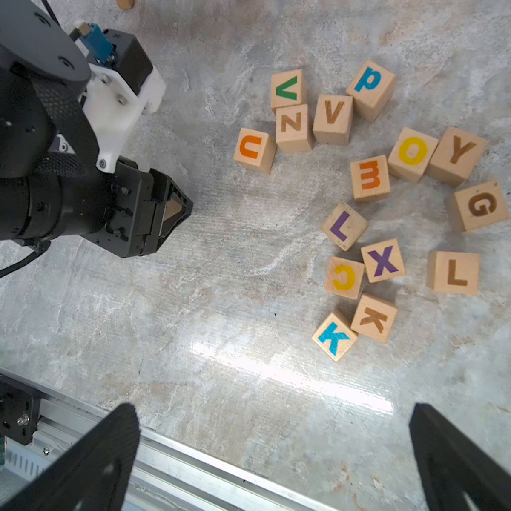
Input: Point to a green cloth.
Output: No green cloth in this image.
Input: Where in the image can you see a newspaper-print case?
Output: Can't see any newspaper-print case.
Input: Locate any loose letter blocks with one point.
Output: (370, 177)
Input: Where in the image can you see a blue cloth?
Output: No blue cloth in this image.
